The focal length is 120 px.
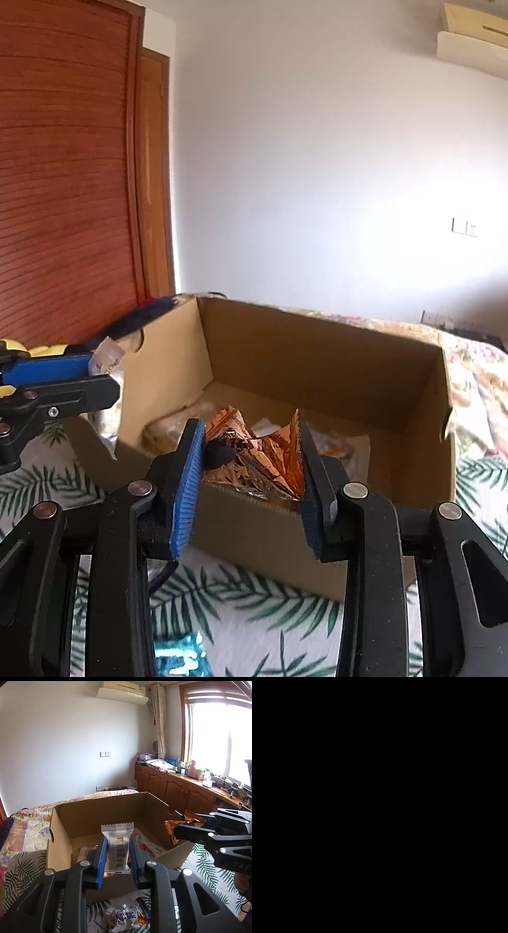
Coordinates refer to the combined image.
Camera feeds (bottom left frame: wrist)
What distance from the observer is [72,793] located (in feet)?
5.99

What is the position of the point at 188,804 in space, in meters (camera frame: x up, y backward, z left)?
(0.035, -1.317, -0.763)

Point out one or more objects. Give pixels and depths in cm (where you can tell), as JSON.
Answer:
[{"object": "white-and-purple snack packet", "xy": [129, 917]}, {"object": "white wrapped snack bar", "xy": [117, 846], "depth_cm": 11.4}, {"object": "open cardboard box", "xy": [98, 814], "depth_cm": 35.0}]

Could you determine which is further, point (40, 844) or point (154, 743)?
point (154, 743)

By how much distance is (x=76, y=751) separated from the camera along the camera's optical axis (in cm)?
155.5

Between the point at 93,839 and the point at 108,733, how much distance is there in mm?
1836

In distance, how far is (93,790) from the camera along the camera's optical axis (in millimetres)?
2001

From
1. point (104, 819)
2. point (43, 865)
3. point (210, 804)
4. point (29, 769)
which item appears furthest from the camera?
point (29, 769)

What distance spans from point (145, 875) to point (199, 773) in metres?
1.68

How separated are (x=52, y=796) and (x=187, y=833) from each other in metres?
2.00

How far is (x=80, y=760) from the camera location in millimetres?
1658

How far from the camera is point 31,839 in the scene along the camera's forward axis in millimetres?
578

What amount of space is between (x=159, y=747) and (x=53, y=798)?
195.1 centimetres

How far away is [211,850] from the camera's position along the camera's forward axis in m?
0.09

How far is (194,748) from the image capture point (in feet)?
4.91

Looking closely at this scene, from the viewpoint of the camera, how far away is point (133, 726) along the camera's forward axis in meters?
1.77

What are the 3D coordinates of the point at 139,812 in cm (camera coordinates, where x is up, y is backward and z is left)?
(-2.1, -41.6, -4.7)

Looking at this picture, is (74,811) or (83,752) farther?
(83,752)
